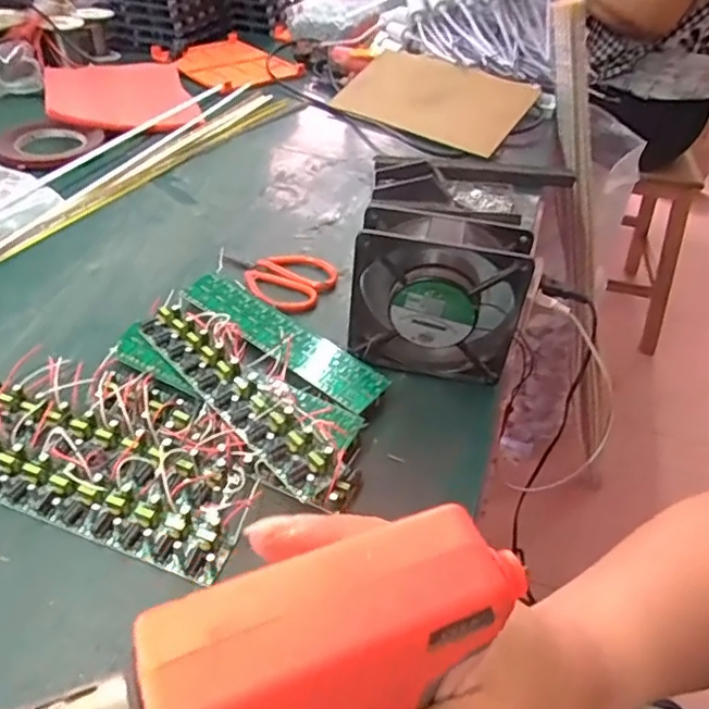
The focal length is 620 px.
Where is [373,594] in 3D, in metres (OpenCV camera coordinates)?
(0.004, 0.052, 0.133)

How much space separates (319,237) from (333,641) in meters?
0.530

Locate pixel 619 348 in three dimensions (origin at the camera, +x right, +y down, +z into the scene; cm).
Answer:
(68.1, -1.5, 158.4)

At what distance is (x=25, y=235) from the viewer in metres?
0.599

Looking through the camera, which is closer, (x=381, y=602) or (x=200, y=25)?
(x=381, y=602)

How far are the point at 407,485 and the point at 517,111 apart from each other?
66.8 centimetres

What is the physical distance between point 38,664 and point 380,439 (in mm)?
235

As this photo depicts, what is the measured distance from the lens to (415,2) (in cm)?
95.2

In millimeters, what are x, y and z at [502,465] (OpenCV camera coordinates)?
(325, 244, 1346)

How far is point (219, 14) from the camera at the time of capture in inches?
43.15

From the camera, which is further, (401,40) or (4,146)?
(401,40)

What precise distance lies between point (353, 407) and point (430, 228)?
13.6cm

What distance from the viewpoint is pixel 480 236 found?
1.402ft

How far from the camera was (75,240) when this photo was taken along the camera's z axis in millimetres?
602

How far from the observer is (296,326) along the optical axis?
0.493 m

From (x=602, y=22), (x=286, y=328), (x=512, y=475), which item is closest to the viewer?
(x=286, y=328)

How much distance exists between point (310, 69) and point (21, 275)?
0.618 metres

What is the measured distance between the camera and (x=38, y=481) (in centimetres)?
38.2

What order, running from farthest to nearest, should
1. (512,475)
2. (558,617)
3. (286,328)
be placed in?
(512,475) > (286,328) > (558,617)

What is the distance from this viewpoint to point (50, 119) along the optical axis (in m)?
0.756

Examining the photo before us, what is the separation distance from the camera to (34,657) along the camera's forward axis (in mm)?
317

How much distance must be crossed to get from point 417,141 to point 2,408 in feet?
1.868

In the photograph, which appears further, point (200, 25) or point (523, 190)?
point (200, 25)
